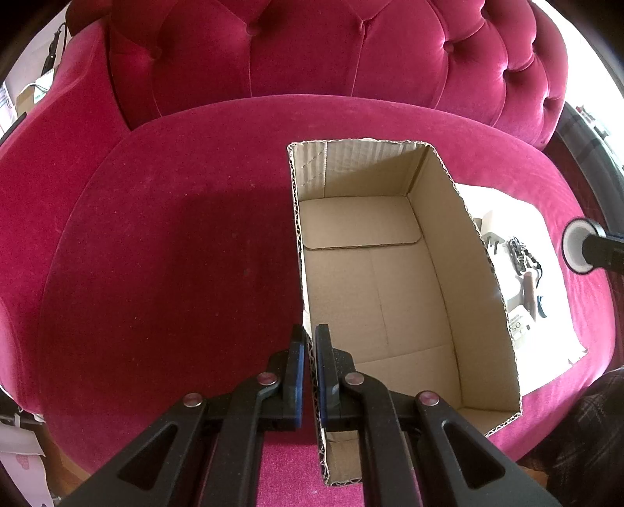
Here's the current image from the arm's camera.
(1) depth of the surface at <461, 113>
A rough figure will do.
Solution: About 36 cm.
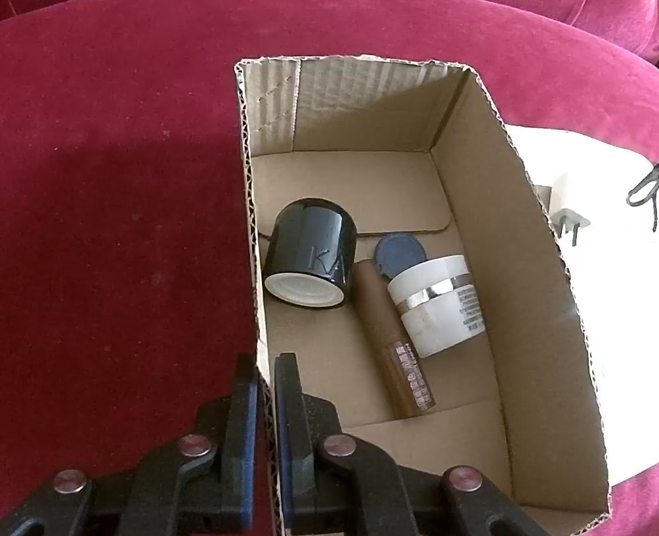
(2) depth of the surface at <177, 398>
A rough figure will do.
Solution: About 16 cm.
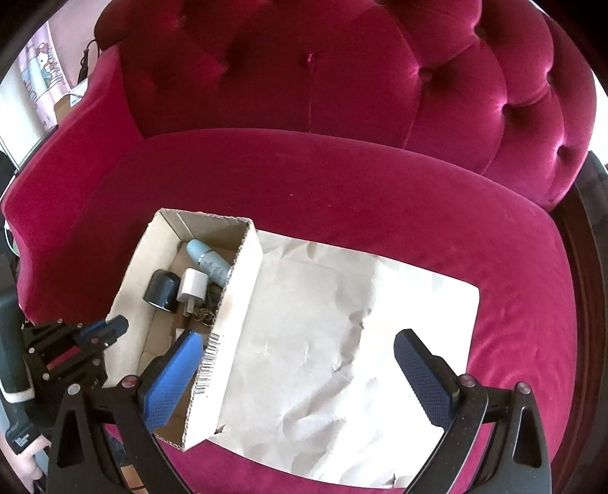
(3) depth of the surface at <296, 70>
A rough figure will do.
Solution: About 29 cm.
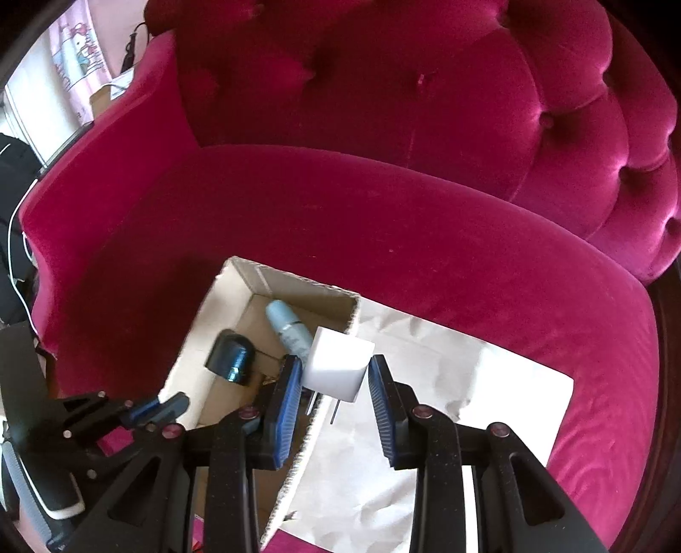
(4) depth of the surface at <153, 155>
A rough figure will do.
Solution: About 37 cm.
